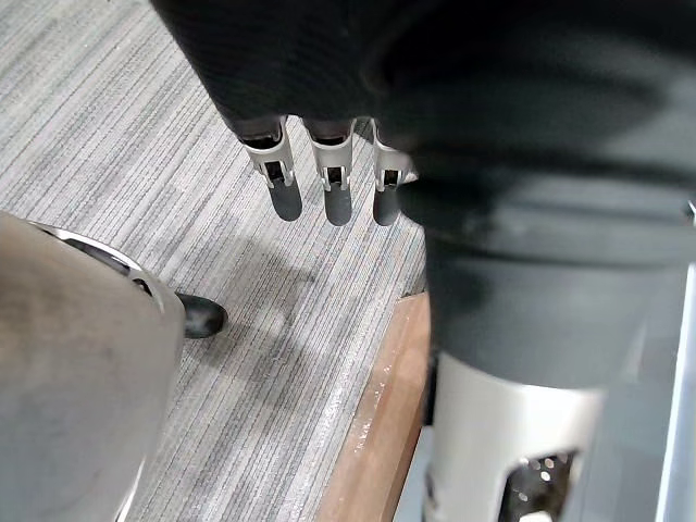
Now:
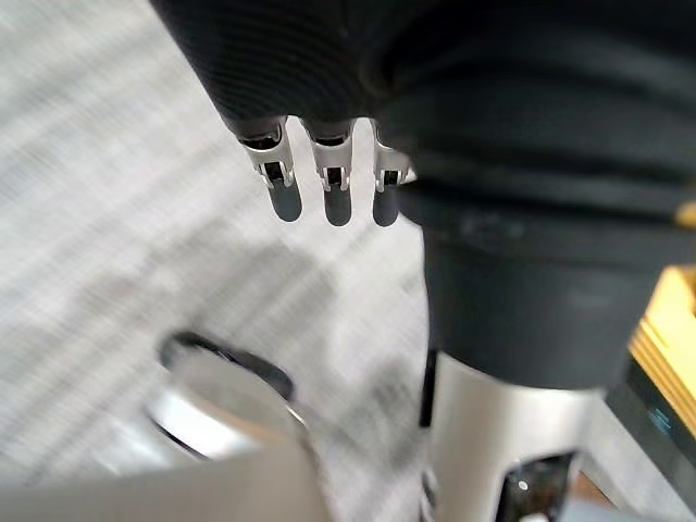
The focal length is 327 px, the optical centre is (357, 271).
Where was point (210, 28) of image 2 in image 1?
on the gripper
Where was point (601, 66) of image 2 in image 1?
on the gripper
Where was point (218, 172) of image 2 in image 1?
[101, 148]
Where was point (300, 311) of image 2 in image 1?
[220, 249]
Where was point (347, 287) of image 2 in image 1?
[258, 217]
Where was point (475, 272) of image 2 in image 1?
on the gripper
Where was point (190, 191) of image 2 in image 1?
[82, 172]
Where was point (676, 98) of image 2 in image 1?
on the gripper
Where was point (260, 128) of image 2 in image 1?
on the gripper
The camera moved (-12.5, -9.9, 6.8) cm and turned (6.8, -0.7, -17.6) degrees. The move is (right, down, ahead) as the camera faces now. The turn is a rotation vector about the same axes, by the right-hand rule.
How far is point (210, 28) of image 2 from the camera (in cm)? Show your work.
Same point in image 1: it moves with the camera, so can't triangulate
Estimated depth ≈ 5.6 cm
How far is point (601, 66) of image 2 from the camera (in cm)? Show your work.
Same point in image 1: it moves with the camera, so can't triangulate
Estimated depth ≈ 3.8 cm
